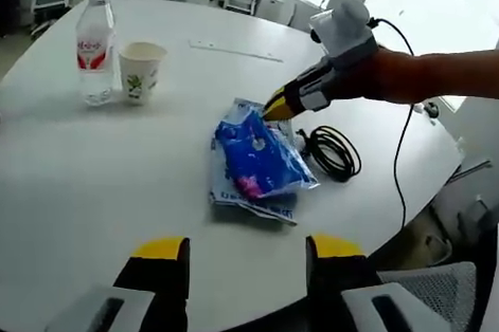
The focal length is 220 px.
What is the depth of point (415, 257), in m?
1.294
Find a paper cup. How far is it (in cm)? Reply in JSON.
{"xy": [141, 73], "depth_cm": 26.8}
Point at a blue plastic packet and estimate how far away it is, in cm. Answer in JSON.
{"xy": [266, 168], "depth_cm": 26.3}
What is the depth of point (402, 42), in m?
1.976
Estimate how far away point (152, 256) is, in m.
0.084
